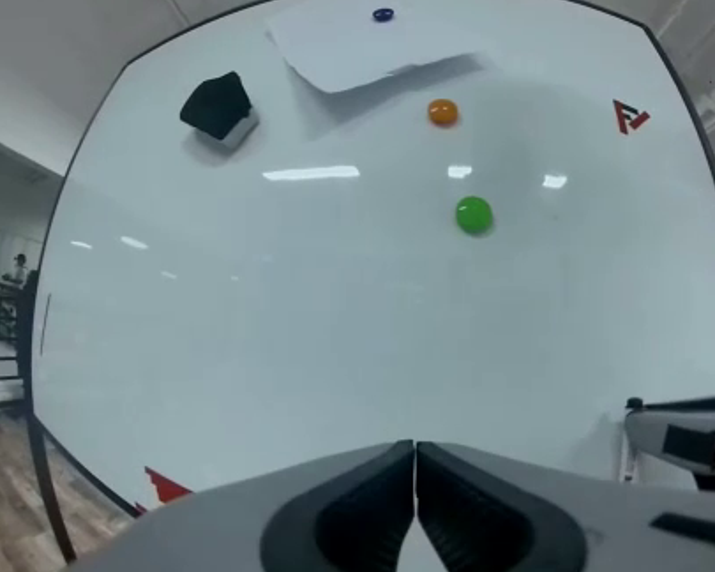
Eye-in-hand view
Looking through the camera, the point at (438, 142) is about 0.236 meters away.
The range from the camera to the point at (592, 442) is 0.147 meters.
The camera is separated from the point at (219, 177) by 0.295 meters.
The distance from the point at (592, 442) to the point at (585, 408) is 0.033 meters.
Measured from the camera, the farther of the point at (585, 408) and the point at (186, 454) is the point at (186, 454).
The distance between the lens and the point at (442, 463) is 0.076 meters.
